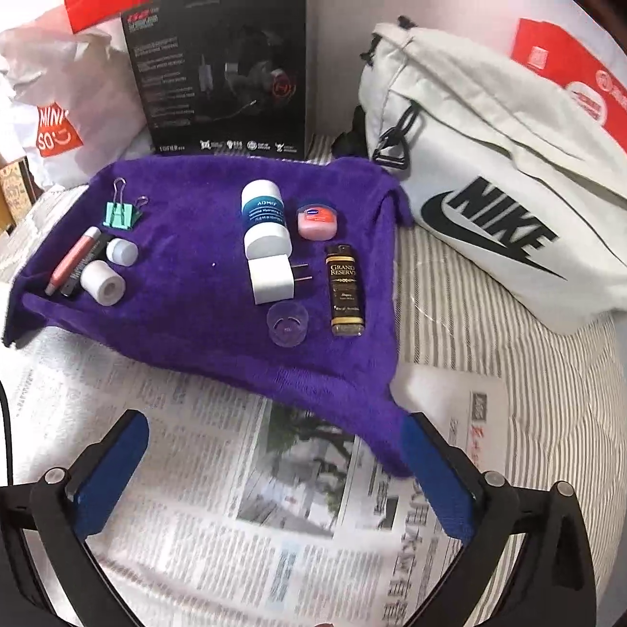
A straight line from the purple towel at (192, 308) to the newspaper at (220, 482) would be 5.0in long.
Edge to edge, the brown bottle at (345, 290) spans 0.9in.
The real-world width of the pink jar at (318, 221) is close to 1.3in.
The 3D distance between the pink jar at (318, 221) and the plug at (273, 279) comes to 3.0in.
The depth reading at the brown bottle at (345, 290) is 8.2in.
